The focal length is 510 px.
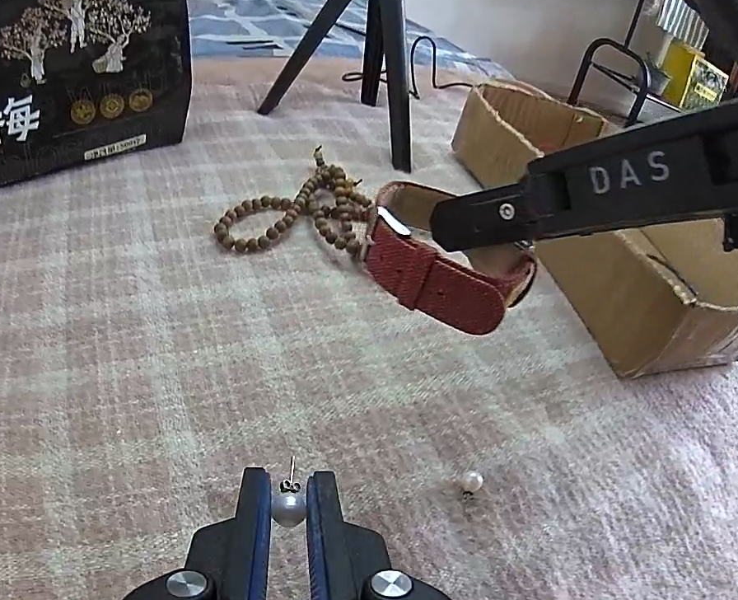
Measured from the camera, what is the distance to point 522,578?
168mm

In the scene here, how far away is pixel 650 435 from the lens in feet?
0.785

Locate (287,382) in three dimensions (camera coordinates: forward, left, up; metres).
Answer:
(0.210, 0.034, -0.034)

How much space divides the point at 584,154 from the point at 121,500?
6.88 inches

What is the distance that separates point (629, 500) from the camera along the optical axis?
205 millimetres

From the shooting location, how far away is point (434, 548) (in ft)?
0.558

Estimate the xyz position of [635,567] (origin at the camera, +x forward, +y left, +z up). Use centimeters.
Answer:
(18.1, -12.5, -11.2)

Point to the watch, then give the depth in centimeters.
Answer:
[436,278], 15.2 centimeters

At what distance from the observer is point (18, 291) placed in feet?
0.680

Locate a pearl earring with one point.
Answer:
(287, 508)

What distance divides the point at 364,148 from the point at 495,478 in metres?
0.284

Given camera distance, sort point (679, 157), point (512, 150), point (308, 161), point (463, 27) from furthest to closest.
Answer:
point (463, 27) > point (308, 161) > point (512, 150) > point (679, 157)

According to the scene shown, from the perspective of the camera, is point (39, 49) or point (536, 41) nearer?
point (39, 49)

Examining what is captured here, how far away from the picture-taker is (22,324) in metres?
0.195

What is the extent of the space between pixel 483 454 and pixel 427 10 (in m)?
1.898

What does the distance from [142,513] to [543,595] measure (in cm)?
15.4

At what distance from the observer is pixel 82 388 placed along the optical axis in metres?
0.180

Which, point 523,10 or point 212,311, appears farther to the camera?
point 523,10

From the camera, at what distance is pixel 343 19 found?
2.939 ft
